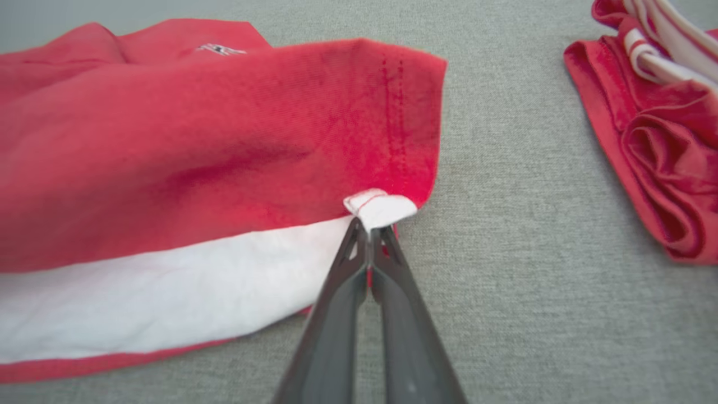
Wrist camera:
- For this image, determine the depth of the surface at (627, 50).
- 140 millimeters
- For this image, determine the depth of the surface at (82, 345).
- 96 millimeters
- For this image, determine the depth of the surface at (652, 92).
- 131 millimeters
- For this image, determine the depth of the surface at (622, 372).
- 90 millimeters
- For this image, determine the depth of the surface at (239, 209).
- 102 millimeters
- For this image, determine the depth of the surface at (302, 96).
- 92 millimeters
